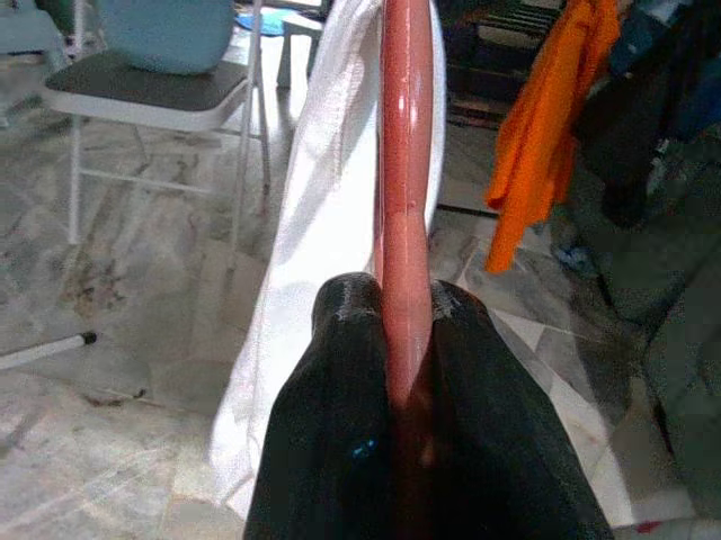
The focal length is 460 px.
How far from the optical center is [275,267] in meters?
0.141

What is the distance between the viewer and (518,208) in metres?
1.050

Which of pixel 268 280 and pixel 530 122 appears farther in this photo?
pixel 530 122

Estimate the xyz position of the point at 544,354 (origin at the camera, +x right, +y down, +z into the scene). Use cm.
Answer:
(44.2, 21.2, 112.1)

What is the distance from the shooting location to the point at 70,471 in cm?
76.5

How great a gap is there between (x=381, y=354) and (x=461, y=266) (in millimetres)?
1278

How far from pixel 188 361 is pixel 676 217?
1.101m

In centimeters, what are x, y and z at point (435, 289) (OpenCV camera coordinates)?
(1.3, 0.4, 8.5)

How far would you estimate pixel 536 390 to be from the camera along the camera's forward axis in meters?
0.065

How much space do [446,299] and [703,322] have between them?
102.7cm

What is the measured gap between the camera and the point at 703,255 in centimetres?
92.3

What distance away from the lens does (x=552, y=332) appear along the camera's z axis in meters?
1.180

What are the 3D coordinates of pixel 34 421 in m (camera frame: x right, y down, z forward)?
(-0.588, 0.273, 0.811)

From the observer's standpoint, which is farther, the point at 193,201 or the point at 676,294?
the point at 193,201

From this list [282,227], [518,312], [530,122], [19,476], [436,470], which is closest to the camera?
[436,470]

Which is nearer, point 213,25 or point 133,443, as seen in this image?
point 133,443

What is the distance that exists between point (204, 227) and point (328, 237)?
1179 mm

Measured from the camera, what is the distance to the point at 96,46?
42.07 inches

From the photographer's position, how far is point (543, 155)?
3.177ft

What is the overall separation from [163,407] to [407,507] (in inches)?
36.13

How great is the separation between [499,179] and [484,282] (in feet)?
1.067

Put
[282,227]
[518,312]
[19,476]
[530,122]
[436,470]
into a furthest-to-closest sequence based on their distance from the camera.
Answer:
[518,312] → [530,122] → [19,476] → [282,227] → [436,470]

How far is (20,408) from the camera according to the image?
0.823 metres
